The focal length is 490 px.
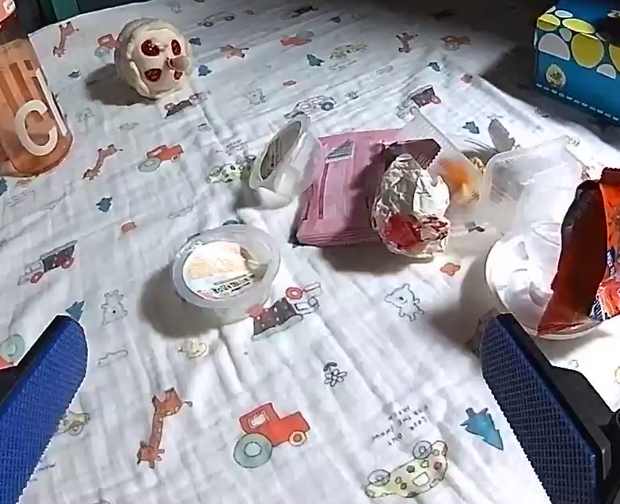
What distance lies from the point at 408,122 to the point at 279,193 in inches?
5.77

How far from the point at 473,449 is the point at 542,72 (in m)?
0.377

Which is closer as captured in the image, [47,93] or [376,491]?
[376,491]

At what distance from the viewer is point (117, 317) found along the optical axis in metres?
0.324

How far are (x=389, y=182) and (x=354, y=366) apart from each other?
0.121m

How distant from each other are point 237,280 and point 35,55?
30.2 cm

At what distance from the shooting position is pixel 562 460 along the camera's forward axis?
75 millimetres

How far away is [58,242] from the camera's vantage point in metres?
0.376

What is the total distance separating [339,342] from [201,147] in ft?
0.783

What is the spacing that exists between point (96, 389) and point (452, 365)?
224mm

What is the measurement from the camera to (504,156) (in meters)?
0.332

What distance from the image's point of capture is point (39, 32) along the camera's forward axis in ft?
1.753

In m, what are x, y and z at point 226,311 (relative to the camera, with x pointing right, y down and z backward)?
(-0.055, 0.041, -0.322)

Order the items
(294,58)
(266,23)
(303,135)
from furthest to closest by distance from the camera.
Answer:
(266,23) > (294,58) > (303,135)

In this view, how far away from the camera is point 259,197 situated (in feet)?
1.280

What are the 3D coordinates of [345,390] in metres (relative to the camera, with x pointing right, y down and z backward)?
(0.021, 0.082, -0.280)

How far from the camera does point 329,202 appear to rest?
35.4 centimetres

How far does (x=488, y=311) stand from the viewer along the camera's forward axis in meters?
0.305

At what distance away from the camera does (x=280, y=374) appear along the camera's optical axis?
290mm

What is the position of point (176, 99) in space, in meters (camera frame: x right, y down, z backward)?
(-0.146, -0.165, -0.502)

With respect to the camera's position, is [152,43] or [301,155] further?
[152,43]

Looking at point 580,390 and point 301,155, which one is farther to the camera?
point 301,155

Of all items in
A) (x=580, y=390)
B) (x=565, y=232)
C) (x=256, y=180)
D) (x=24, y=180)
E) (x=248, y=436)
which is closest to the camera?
(x=580, y=390)
